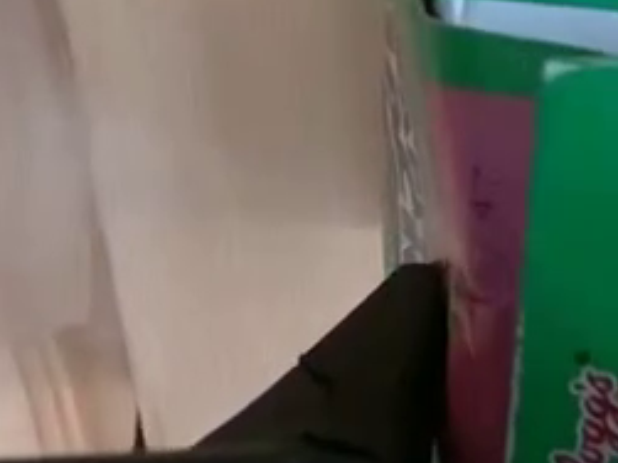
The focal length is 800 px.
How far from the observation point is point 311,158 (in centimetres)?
18.6

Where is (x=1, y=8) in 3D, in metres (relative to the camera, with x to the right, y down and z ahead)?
(-0.075, -0.056, 0.210)

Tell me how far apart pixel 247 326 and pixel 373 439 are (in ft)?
0.452

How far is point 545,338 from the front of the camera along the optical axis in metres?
0.061

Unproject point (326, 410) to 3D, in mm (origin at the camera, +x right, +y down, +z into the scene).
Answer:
(2, 15, 68)

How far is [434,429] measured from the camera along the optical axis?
0.082 meters

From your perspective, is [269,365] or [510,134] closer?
[510,134]

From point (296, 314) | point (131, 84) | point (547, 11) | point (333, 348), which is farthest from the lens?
point (296, 314)

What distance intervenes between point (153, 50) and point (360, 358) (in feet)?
0.374

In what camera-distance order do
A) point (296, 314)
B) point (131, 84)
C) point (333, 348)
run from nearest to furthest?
point (333, 348)
point (131, 84)
point (296, 314)

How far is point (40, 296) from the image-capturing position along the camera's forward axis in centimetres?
24.1

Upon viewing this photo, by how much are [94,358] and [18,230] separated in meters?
0.044

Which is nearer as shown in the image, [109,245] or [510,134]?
[510,134]

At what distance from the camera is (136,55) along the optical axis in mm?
173

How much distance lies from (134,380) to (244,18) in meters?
0.090

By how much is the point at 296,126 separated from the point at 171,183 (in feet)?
0.099

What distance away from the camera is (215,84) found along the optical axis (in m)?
0.177

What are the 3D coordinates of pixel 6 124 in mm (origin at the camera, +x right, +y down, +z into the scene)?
(-76, -28, 221)

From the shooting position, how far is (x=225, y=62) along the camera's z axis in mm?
175

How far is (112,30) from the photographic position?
171mm

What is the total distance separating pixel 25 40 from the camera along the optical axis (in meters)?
0.213

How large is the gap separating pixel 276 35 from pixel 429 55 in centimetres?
12.0

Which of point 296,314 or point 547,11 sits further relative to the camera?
point 296,314
